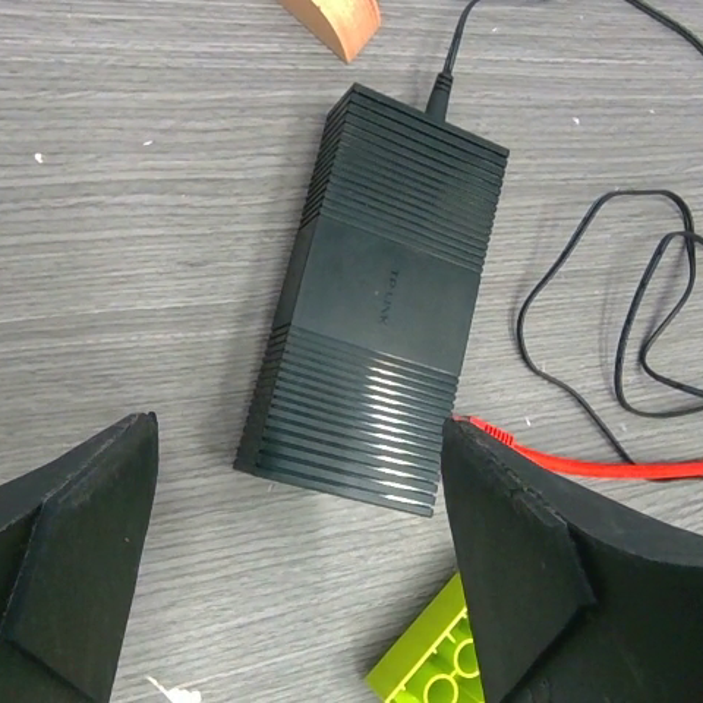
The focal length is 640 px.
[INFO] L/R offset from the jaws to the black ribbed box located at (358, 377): 1.9 centimetres right
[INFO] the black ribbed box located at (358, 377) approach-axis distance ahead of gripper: 4.9 centimetres
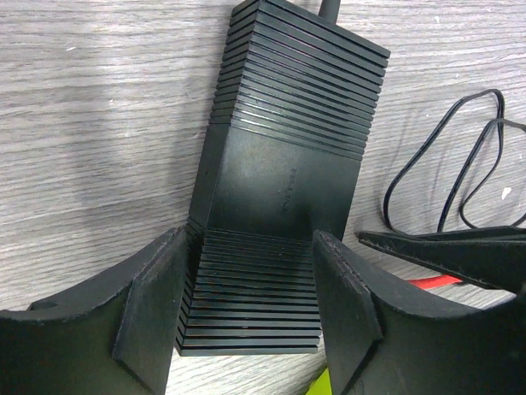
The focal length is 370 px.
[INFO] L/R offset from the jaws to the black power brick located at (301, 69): 2.1 centimetres right
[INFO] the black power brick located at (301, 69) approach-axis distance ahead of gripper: 4.7 centimetres
